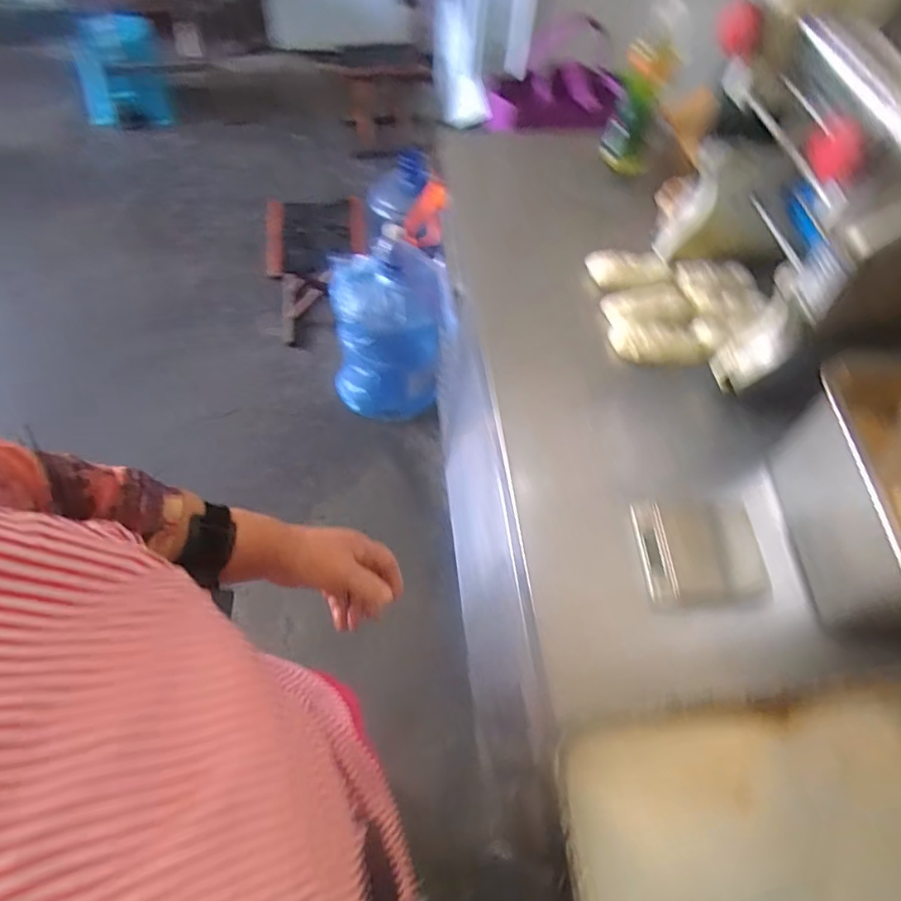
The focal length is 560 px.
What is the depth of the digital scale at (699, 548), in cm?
58.9
